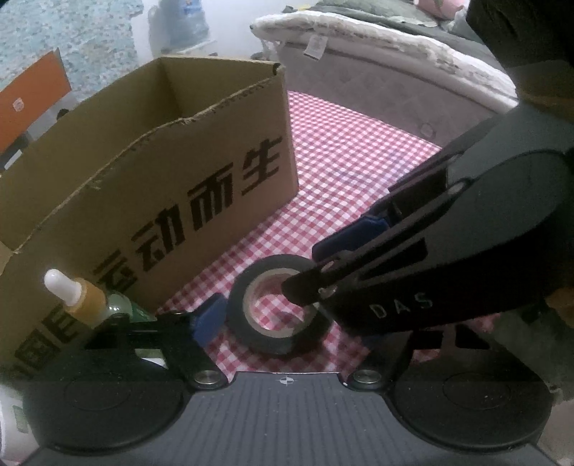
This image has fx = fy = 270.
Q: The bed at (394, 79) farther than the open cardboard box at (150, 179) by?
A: 12.4 inches
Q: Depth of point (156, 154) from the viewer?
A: 4.2 inches
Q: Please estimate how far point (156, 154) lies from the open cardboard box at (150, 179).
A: 0.5 inches
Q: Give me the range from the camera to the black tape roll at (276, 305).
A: 6.4 inches
